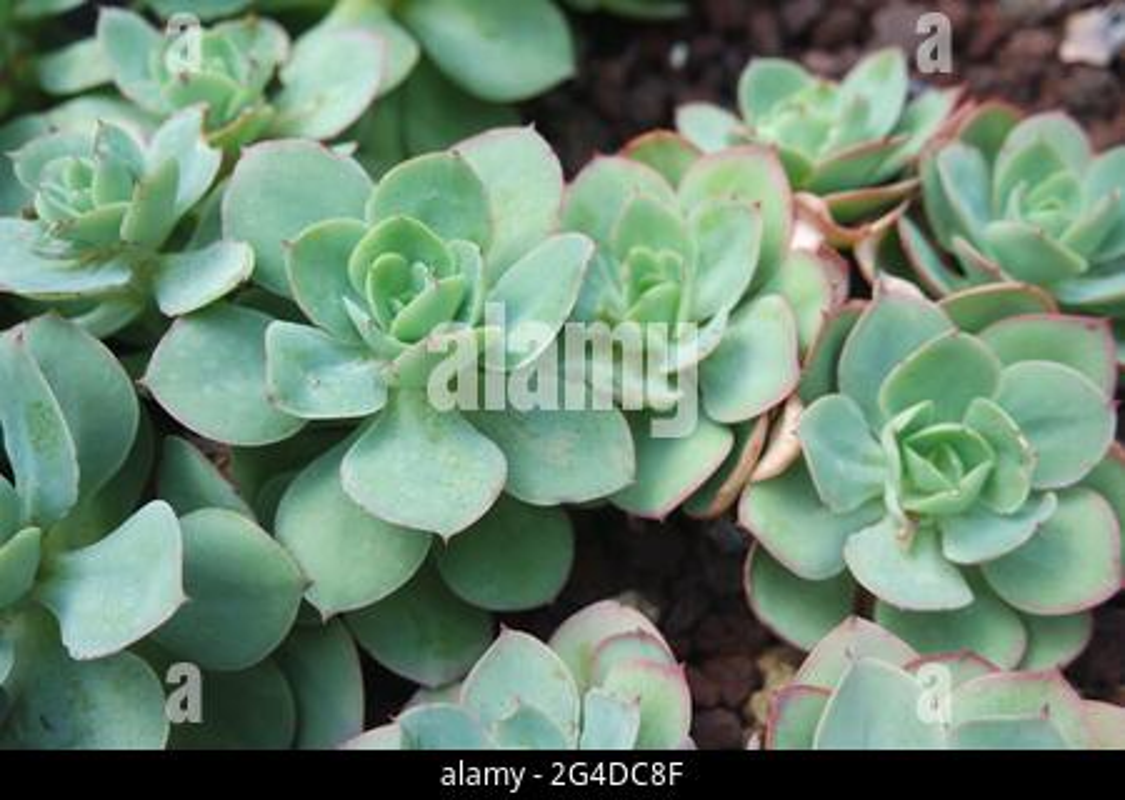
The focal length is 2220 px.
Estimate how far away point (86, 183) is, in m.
0.555
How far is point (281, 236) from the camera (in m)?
0.552
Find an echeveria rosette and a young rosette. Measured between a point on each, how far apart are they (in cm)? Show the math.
Echeveria rosette: at (381, 386), depth ~ 53.5 cm
Young rosette: at (693, 308), depth ~ 57.2 cm
Difference in the image plane ~ 8.0 cm
Depth difference = 57.2 - 53.5 = 3.7 cm
Straight-line distance = sqrt(difference in the image plane**2 + depth difference**2) = sqrt(8.0**2 + 3.7**2) = 8.8 cm
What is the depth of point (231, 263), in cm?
53.9
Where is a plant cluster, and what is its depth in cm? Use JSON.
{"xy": [556, 693], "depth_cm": 50.5}
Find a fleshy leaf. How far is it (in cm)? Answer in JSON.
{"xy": [86, 398], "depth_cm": 52.8}
